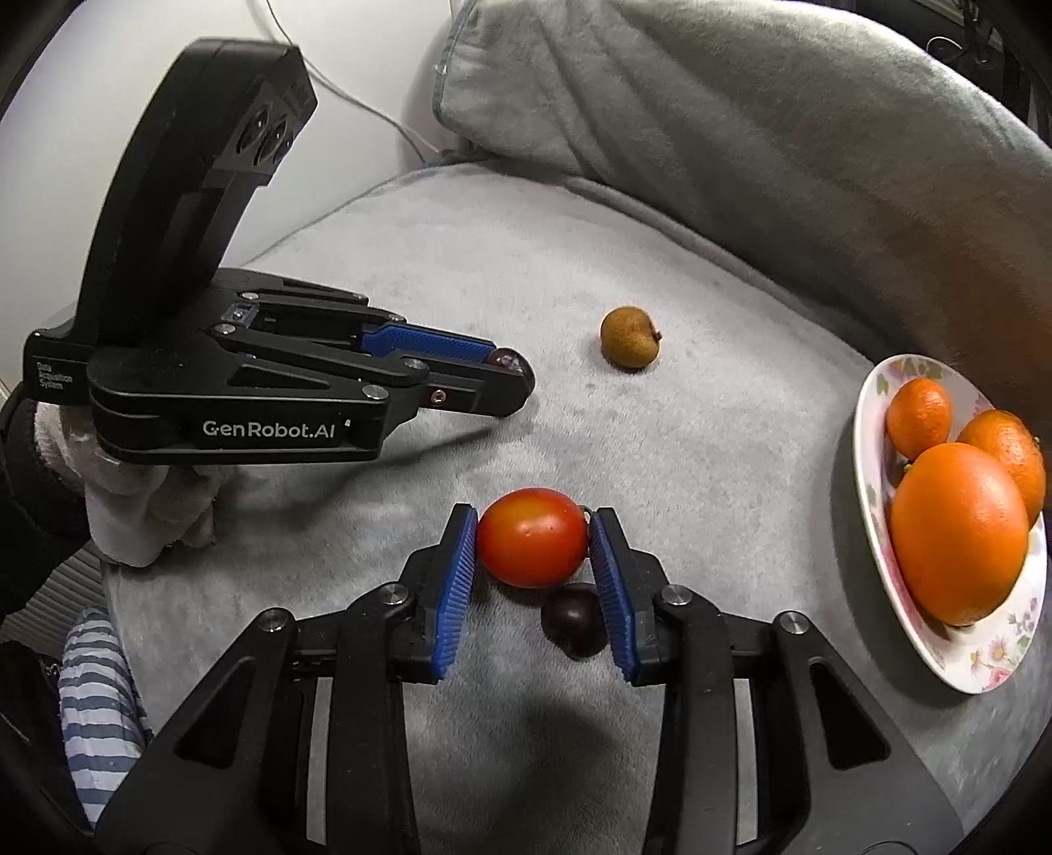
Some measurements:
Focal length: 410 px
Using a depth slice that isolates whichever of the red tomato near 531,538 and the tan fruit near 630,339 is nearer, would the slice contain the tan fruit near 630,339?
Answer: No.
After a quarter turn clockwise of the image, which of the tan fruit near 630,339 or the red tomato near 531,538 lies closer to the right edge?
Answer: The tan fruit.
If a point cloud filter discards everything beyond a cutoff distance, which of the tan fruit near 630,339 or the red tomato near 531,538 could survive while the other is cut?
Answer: The red tomato.
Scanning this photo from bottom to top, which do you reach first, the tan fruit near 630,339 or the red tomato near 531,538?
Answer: The red tomato.
